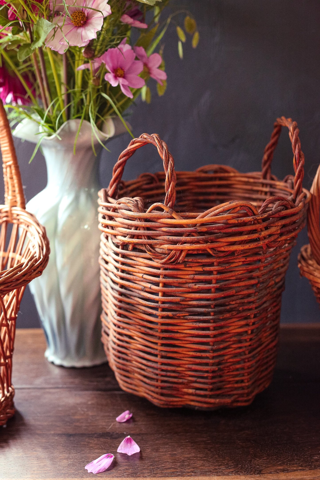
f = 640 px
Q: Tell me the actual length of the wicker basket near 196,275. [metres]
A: 0.322 m.
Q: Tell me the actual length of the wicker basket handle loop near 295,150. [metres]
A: 0.094 m.
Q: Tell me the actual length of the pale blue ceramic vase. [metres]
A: 0.300 m.
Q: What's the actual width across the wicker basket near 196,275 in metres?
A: 0.193 m.
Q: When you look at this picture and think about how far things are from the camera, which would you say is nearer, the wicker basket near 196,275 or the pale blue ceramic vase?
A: The wicker basket.
